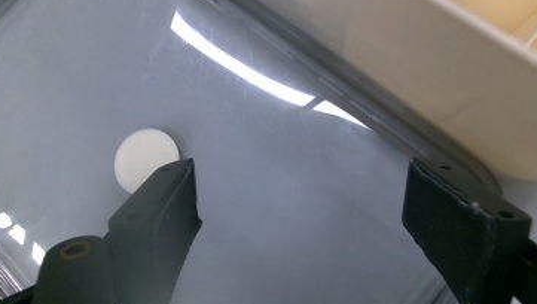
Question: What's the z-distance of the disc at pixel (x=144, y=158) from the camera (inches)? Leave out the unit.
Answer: 6.6

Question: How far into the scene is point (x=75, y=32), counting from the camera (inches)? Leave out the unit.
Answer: 7.6

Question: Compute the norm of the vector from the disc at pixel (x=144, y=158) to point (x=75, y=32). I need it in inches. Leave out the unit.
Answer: 3.7

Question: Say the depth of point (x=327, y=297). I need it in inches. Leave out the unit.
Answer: 5.8

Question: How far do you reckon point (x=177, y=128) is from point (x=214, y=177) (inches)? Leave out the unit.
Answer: 1.3

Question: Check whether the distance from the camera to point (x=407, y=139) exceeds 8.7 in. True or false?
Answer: false

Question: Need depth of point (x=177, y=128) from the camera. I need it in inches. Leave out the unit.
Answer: 6.8

